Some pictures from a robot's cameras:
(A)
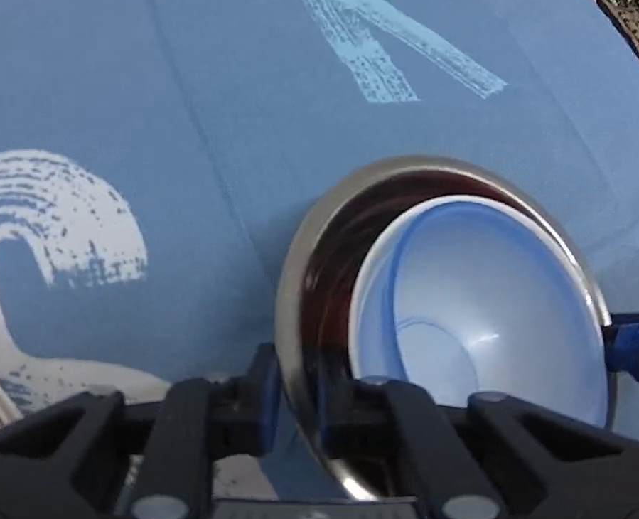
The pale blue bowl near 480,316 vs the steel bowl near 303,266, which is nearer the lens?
The steel bowl.
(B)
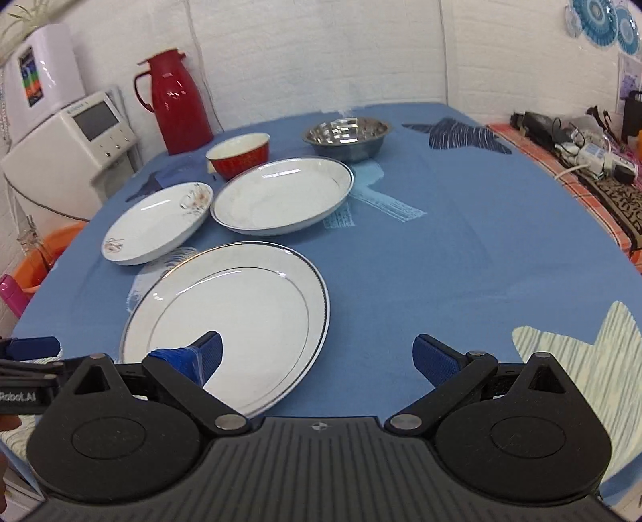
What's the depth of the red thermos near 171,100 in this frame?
About 0.628 m.
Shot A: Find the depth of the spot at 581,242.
About 0.291 m.
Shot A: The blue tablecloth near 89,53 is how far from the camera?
About 0.230 m.
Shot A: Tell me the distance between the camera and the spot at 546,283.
About 0.191 m.
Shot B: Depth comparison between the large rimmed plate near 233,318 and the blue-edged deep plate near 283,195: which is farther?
The blue-edged deep plate.
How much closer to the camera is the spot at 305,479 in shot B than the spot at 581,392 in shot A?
0.140 m.
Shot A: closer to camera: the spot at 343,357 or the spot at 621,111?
The spot at 343,357.
